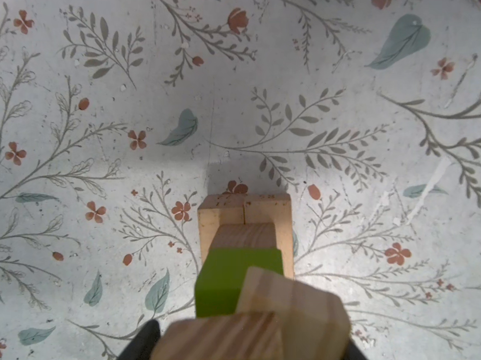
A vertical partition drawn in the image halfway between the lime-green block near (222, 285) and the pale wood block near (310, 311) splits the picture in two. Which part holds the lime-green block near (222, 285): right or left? left
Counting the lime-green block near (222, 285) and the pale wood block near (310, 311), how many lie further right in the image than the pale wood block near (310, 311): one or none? none
